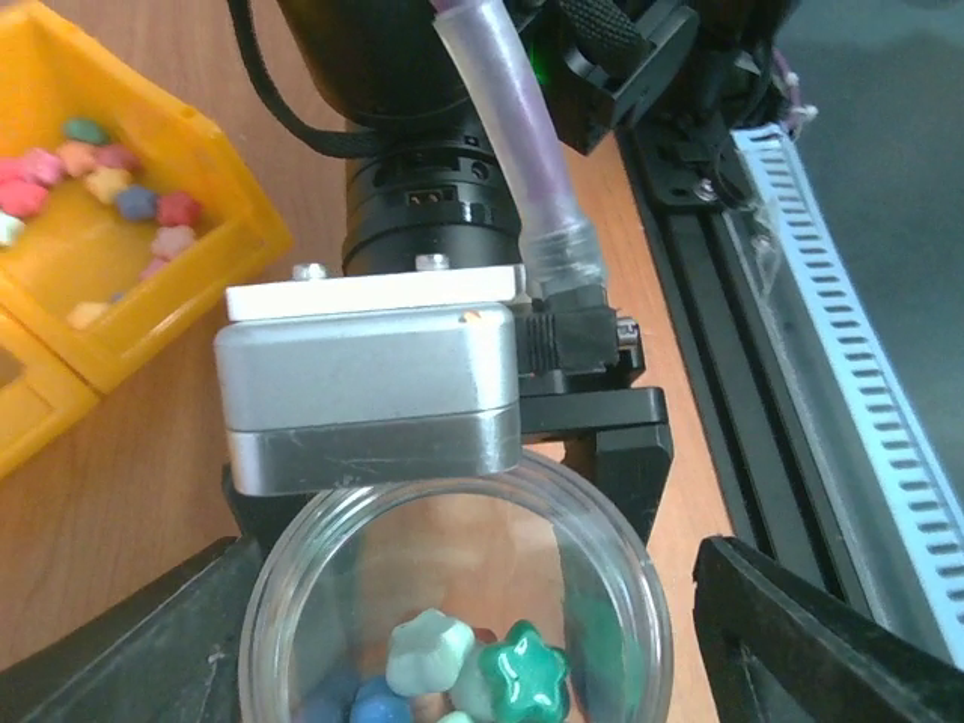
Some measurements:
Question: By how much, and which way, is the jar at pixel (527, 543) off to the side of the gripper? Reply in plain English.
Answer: The horizontal offset in the image from the tool tip to the jar is 9 millimetres to the right.

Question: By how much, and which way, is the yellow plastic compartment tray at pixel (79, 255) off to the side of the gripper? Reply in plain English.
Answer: The horizontal offset in the image from the tool tip to the yellow plastic compartment tray at pixel (79, 255) is 227 millimetres to the left.

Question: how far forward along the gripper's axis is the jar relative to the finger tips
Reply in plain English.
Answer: The approach-axis offset between the TCP and the jar is 18 millimetres.

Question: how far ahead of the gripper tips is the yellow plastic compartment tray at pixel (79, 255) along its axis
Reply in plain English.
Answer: The approach-axis offset between the TCP and the yellow plastic compartment tray at pixel (79, 255) is 251 millimetres.

